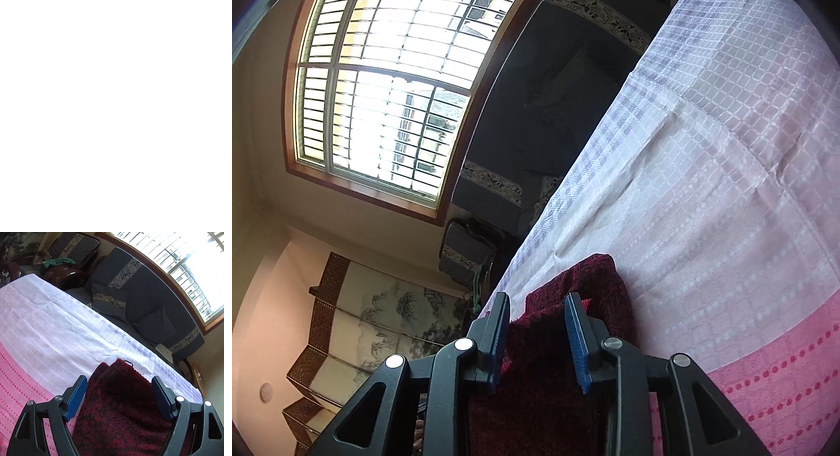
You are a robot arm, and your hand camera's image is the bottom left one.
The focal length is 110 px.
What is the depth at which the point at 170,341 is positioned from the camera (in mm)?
1107

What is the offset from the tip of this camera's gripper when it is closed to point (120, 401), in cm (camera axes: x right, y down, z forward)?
(0.5, 5.6, 2.8)

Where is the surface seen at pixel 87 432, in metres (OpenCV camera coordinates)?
(-0.034, 0.114, 0.099)

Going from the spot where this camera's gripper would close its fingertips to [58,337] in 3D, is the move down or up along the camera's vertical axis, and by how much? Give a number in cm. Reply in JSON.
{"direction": "up", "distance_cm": 5.5}

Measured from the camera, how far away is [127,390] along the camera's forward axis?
0.16m

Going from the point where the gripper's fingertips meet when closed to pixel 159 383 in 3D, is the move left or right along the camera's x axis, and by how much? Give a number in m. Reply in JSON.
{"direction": "right", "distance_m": 0.037}

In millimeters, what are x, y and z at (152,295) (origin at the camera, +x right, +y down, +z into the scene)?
(387, -478, 907)

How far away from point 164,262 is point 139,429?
153.2cm

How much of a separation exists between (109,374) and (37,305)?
9.85 inches

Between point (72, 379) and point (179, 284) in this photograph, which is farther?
point (179, 284)

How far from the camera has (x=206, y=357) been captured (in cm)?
126.2

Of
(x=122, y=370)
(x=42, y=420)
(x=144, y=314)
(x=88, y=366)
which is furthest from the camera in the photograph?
(x=144, y=314)

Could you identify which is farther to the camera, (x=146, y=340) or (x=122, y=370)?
(x=146, y=340)

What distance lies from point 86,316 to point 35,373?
0.683 feet

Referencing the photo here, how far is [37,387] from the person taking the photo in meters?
0.14

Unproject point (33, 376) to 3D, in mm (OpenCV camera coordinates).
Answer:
(-139, 54, 142)

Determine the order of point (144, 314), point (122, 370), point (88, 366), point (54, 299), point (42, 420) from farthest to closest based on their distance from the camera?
point (144, 314) → point (54, 299) → point (88, 366) → point (122, 370) → point (42, 420)

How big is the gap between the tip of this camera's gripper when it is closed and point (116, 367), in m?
0.04

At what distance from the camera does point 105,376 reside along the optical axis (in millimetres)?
162

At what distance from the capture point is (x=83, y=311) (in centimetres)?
30.2

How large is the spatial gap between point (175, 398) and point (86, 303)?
86.3 cm

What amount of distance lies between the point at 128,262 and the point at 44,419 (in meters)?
1.16

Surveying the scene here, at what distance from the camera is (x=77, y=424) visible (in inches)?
4.18

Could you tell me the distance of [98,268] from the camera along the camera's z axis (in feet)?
2.81

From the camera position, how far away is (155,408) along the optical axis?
16.4cm

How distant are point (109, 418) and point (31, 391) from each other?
134 millimetres

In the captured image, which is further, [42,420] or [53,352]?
[53,352]
